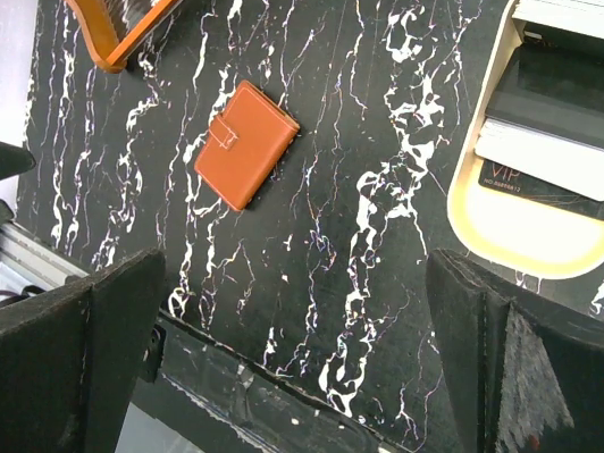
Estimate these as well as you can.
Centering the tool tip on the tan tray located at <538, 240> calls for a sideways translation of 6.5in to the right.
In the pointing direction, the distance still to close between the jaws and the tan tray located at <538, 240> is 3.7in.
